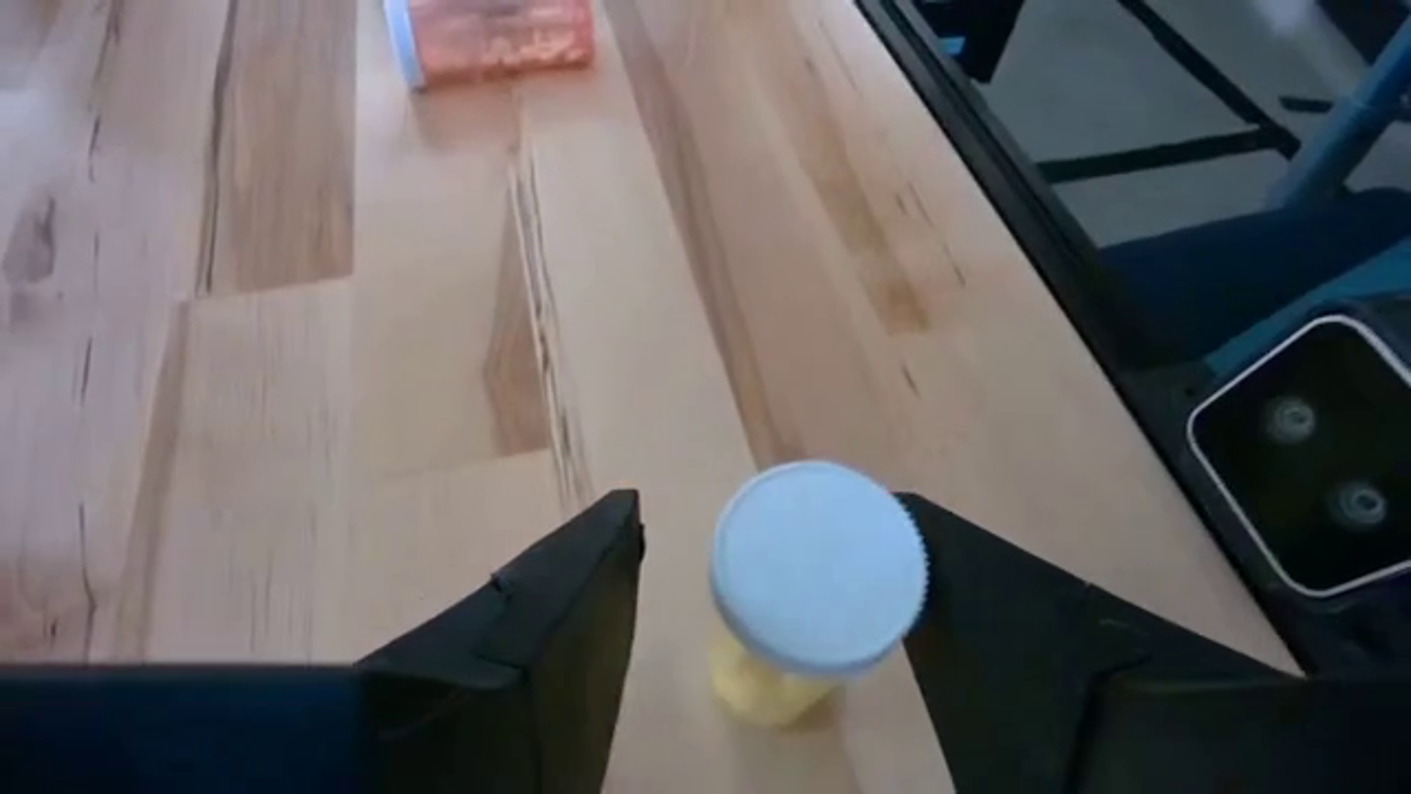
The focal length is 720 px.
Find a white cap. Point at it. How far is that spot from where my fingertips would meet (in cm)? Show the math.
Where the fingertips would meet: pixel (776, 527), depth ≈ 11.0 cm
White cap: pixel (816, 567), depth ≈ 8.3 cm
Ahead = object depth − fingertip depth = 8.3 − 11.0 = -2.7 cm
Right of the fingertips ≈ 0.2 cm
Down from the fingertips ≈ 0.0 cm
Distance = √(ahead² + right² + down²) = √((-2.7)² + 0.2² + 0.0²) = 2.7 cm
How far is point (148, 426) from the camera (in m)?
0.161
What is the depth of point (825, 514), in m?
0.086
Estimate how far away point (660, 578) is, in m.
0.147
